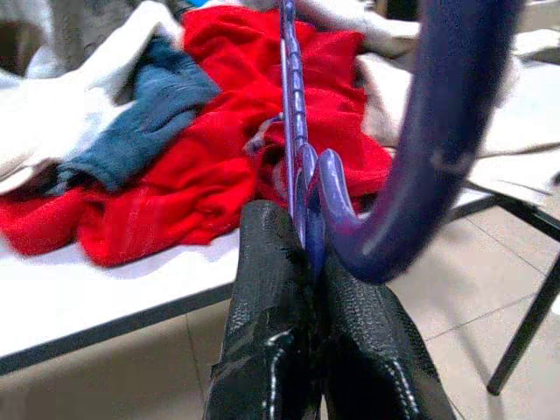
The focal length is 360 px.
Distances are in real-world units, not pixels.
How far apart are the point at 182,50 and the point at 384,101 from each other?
0.215 m

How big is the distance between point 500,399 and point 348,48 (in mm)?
866

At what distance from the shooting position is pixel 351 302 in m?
0.061

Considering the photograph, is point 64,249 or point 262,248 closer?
point 262,248

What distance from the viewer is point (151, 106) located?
0.265 metres

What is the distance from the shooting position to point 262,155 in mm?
261

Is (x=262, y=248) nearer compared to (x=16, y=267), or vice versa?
(x=262, y=248)

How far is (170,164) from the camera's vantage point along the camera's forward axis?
249 mm

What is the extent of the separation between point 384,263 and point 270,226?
0.095ft

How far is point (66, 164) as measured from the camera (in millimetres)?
235

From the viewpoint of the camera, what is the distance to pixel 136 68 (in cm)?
35.0

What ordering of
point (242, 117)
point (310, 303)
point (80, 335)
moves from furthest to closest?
point (242, 117) → point (80, 335) → point (310, 303)

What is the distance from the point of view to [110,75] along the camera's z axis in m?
0.335

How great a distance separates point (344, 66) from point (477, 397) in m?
0.834

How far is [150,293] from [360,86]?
0.288m

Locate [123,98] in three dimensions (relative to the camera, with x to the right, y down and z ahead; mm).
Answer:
(-150, -105, 341)

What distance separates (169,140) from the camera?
0.248 m

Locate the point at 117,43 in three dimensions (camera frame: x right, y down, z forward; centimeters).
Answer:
(-16.0, -16.2, 34.9)

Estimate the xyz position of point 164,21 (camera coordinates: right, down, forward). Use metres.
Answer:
(-0.118, -0.189, 0.361)

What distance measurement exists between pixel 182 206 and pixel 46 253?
0.378 ft

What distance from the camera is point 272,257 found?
0.067m

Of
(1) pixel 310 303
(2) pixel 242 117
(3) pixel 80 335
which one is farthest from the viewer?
(2) pixel 242 117
